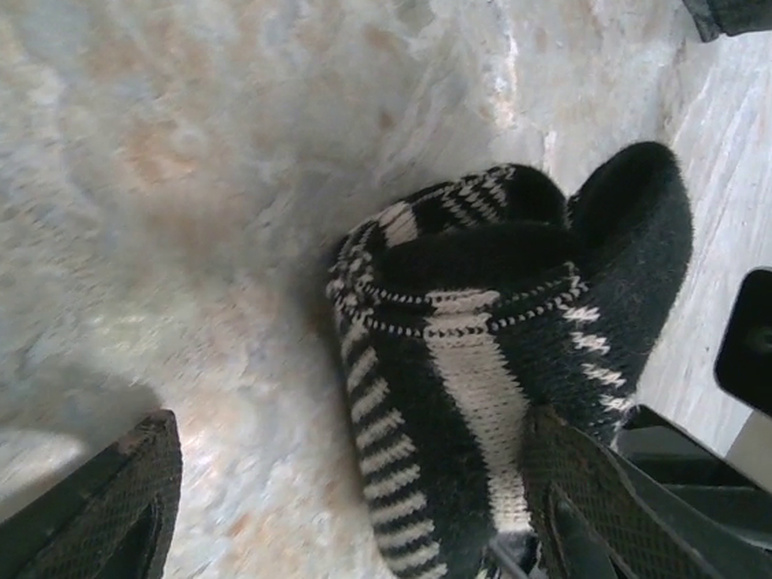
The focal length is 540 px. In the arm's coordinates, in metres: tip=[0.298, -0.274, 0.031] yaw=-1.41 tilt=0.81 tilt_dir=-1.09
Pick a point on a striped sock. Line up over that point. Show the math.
Striped sock: pixel (483, 319)
Going straight down, the gripper lands at: (269, 390)
Error right in the picture ≈ 0.013 m
Error up in the picture ≈ 0.023 m
Picture right, in the arm's axes = (cos(yaw), sin(yaw)) = (cos(-1.41), sin(-1.41)) = (0.160, -0.987)
Picture up, in the arm's axes = (-sin(yaw), cos(yaw)) = (0.987, 0.160)
Move = error right * picture right + error up * picture up = 0.013 * (0.160, -0.987) + 0.023 * (0.987, 0.160) = (0.025, -0.009) m
Goal = tip + move = (0.298, -0.274) + (0.025, -0.009) = (0.323, -0.283) m
Length of the move = sqrt(0.025^2 + (-0.009)^2) = 0.027 m
Lined up already (within 0.02 m)? 0.027 >= 0.02, so no
